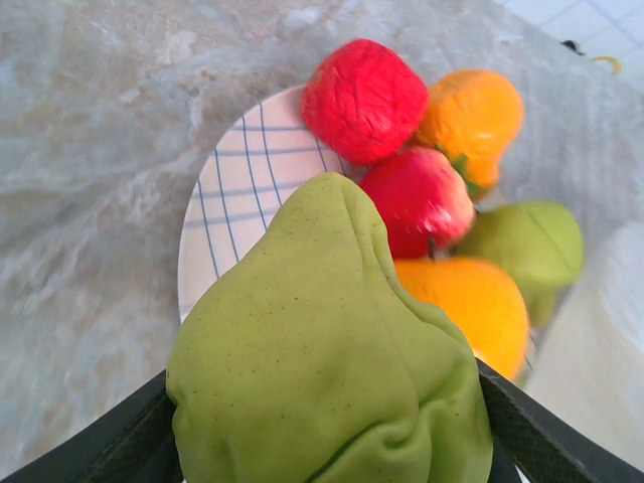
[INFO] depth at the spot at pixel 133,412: 2.7 inches
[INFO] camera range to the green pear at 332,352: 2.9 inches
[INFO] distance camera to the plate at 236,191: 7.7 inches
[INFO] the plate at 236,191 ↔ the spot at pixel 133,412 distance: 5.5 inches
